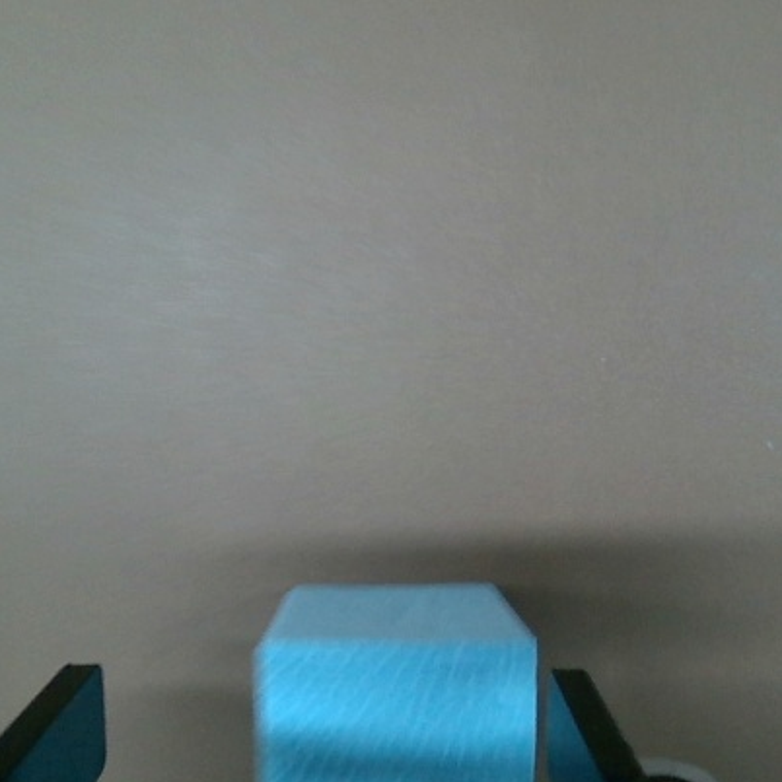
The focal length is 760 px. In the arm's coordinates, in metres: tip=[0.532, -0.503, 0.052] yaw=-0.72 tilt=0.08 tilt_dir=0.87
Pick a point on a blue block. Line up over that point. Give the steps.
Blue block: pixel (397, 720)
Spot straight below the gripper: (328, 682)
Gap right in the picture ≈ 0.014 m
Gap up in the picture ≈ 0.002 m
Picture right, in the arm's axes = (cos(yaw), sin(yaw)) = (cos(-0.72), sin(-0.72)) = (0.752, -0.659)
Picture up, in the arm's axes = (-sin(yaw), cos(yaw)) = (0.659, 0.752)
Move = gap right × picture right + gap up × picture up = 0.014 × (0.752, -0.659) + 0.002 × (0.659, 0.752) = (0.012, -0.008) m
Goal = tip + move = (0.532, -0.503) + (0.012, -0.008) = (0.544, -0.511) m
Distance to move = √(0.012² + (-0.008)²) = 0.014 m
Lined up already (within 0.02 m)? 0.014 < 0.02, so yes
